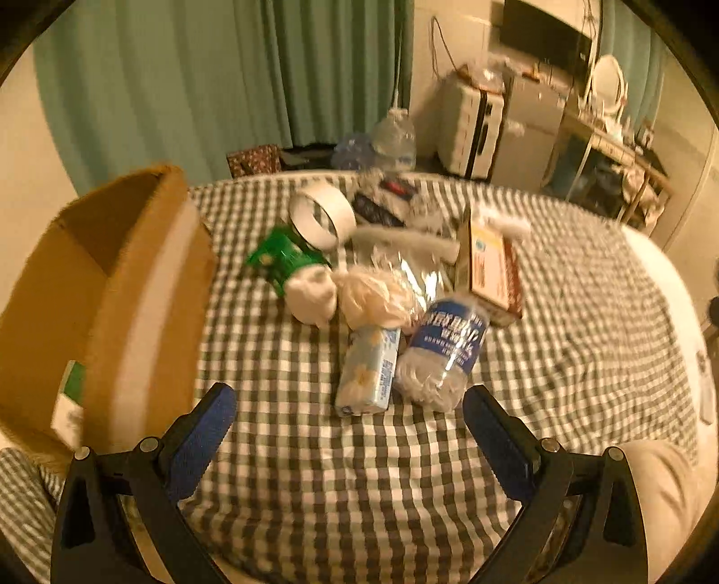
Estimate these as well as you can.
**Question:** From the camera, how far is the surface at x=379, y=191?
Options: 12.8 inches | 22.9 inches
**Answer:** 12.8 inches

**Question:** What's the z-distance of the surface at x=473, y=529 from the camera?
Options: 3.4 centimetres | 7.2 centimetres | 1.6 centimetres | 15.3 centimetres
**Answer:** 15.3 centimetres

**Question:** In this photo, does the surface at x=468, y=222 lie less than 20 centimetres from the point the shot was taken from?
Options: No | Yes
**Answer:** No

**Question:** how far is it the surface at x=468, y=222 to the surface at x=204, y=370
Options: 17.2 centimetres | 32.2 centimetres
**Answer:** 32.2 centimetres

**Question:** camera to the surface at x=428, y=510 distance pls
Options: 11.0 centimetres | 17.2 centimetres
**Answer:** 17.2 centimetres

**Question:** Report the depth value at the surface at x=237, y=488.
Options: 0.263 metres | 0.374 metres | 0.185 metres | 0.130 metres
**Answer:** 0.185 metres

